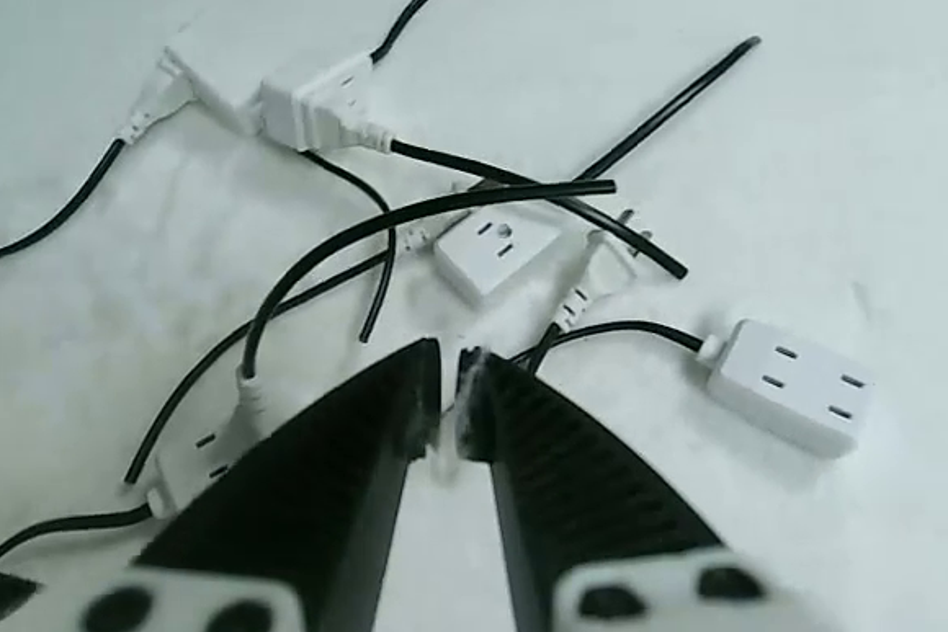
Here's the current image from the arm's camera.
- How much is the width of the white multi-socket block at pixel (x=787, y=382)? Roughly is fine. Spell it out.
- thirty-two millimetres
- Could you work out the distance between the square white outlet at pixel (x=491, y=252) and the white multi-socket block at pixel (x=787, y=382)? Roughly is fine. Spell it out.
- one hundred six millimetres
- what depth is the white multi-socket block at pixel (x=787, y=382) at
Roughly is fine. Spell it out.
- two hundred thirty-nine millimetres
